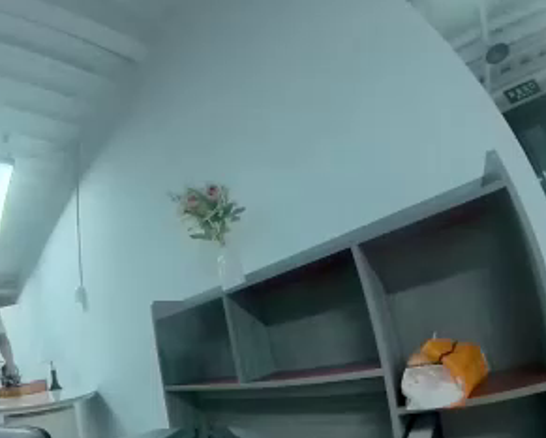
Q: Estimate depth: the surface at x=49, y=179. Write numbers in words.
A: Two hundred ten centimetres
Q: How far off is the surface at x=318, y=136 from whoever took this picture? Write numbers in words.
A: Seventy-four centimetres
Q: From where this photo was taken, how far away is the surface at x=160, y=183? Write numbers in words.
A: One hundred twelve centimetres
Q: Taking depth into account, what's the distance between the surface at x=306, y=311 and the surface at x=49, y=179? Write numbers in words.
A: Two hundred fifty-nine centimetres
